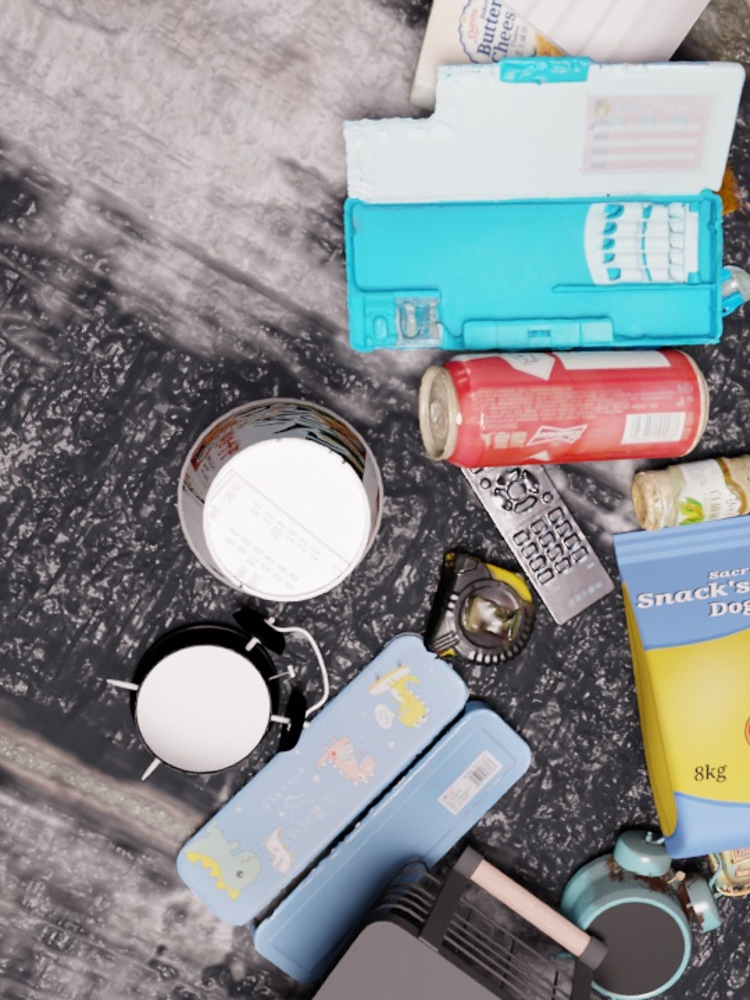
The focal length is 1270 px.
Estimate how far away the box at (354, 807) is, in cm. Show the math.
Endpoints: (220, 921), (463, 680)
True size ~ 21.3 cm
Apparent size = sqrt((463 - 220)**2 + (921 - 680)**2) = 342 px
Distance from the camera = focal length * true size / apparent size = 1270 * 21.3 / 342 = 79.1 cm
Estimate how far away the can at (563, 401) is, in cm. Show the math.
Endpoints: (417, 412), (709, 401)
True size ~ 17.5 cm
Apparent size = sqrt((709 - 417)**2 + (412 - 401)**2) = 292 px
Distance from the camera = focal length * true size / apparent size = 1270 * 17.5 / 292 = 76.1 cm
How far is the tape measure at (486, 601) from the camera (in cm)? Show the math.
Endpoints: (495, 564), (470, 663)
True size ~ 6.3 cm
Apparent size = sqrt((495 - 470)**2 + (663 - 564)**2) = 102 px
Distance from the camera = focal length * true size / apparent size = 1270 * 6.3 / 102 = 78.4 cm
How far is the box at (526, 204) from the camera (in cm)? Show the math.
Endpoints: (347, 289), (749, 289)
True size ~ 24.3 cm
Apparent size = 749 - 347 = 402 px
Distance from the camera = focal length * true size / apparent size = 1270 * 24.3 / 402 = 76.8 cm
